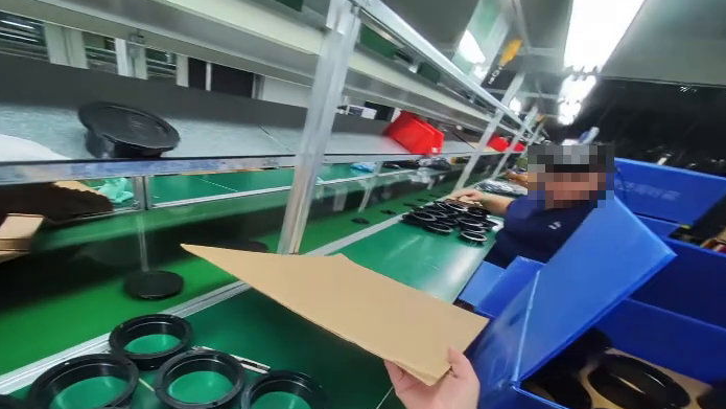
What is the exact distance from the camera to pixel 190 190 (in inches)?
141.24

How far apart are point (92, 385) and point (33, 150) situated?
16.50 inches

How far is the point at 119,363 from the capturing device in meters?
0.354

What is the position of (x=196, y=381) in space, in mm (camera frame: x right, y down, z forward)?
(-249, 350, 409)

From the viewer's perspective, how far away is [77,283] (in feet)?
3.602

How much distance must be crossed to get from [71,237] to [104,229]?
0.428 ft

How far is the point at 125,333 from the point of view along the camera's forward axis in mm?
422

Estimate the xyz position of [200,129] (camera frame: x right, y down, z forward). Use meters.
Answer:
(-0.306, -0.183, 0.640)

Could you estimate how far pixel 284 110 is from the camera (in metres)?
1.011

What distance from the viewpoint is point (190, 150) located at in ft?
1.958

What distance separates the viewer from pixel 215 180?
3.832 m

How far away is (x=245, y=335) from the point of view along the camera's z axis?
1.835 ft

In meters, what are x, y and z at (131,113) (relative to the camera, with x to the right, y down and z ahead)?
(-0.311, -0.161, 0.446)

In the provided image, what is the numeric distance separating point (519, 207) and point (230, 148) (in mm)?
1426

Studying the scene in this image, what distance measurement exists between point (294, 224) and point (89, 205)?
2.206 ft

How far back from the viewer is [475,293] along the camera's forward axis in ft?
3.703
